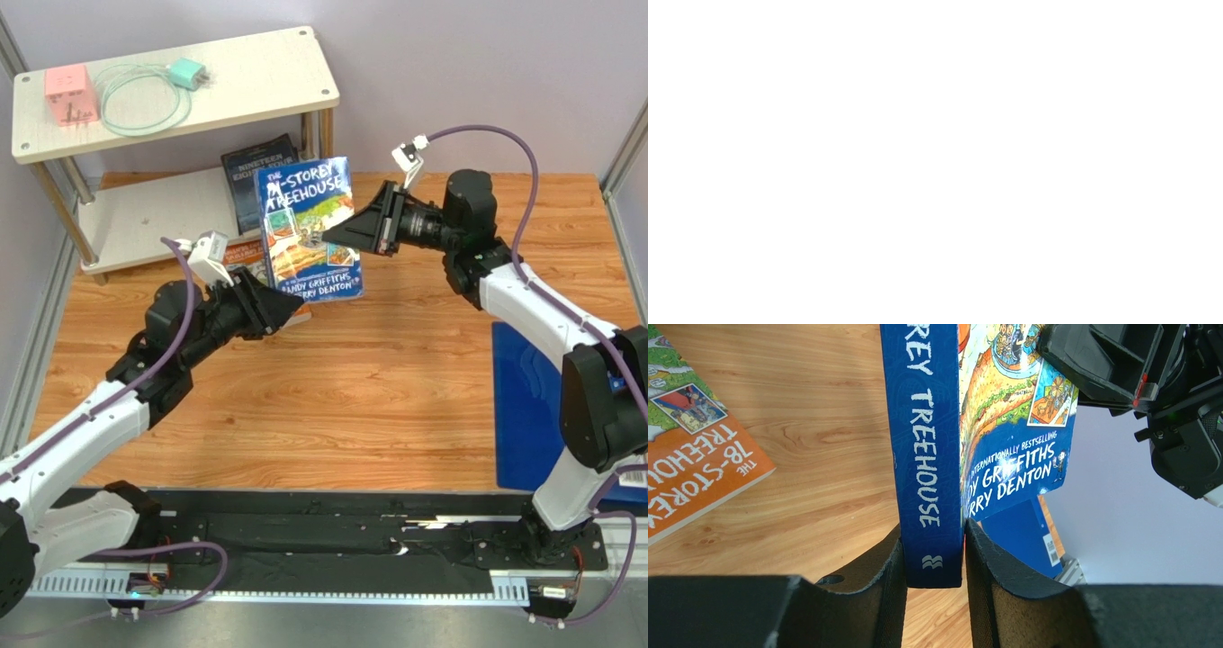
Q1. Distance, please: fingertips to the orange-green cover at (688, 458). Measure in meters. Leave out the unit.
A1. 0.237

